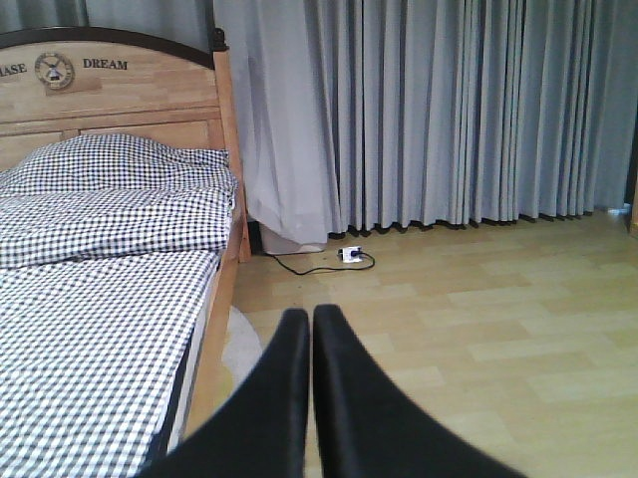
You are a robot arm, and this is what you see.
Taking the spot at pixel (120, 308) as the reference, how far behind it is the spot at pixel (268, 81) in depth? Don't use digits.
one hundred nineteen centimetres
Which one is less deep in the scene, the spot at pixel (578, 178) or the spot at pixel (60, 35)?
the spot at pixel (60, 35)
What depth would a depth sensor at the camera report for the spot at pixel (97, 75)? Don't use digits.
two hundred twenty centimetres
